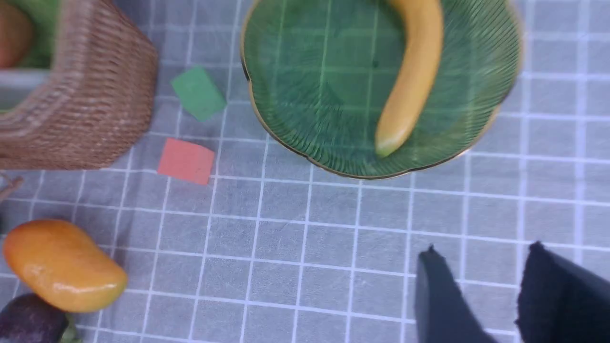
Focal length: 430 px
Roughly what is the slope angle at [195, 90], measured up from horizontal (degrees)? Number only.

2

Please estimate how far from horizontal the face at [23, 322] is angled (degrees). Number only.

30

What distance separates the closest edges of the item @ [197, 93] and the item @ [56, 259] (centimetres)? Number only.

15.0

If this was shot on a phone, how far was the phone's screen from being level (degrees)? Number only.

16

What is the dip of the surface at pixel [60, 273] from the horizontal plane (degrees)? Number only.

19

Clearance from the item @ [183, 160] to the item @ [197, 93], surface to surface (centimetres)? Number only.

3.0

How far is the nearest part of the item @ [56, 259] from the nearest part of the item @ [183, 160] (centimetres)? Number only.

8.9

